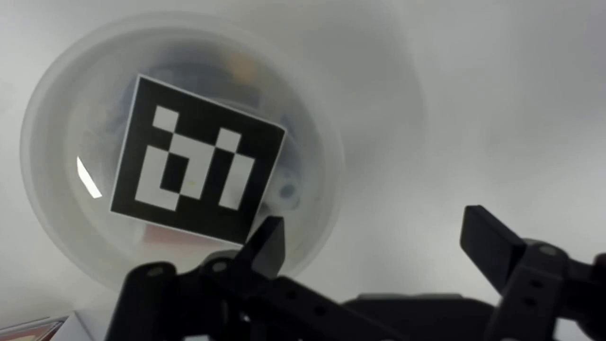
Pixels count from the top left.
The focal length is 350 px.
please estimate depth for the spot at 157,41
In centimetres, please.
19.3
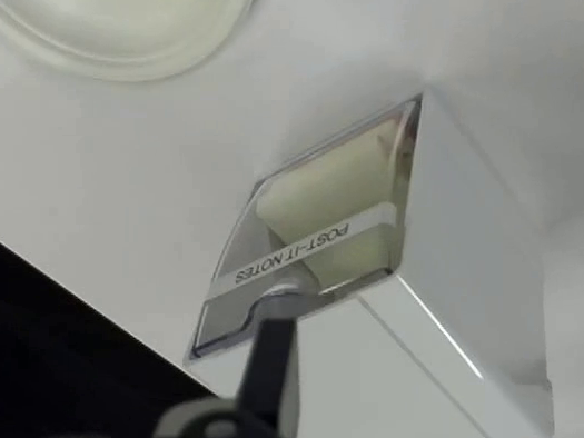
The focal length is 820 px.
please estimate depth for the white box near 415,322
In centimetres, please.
31.3
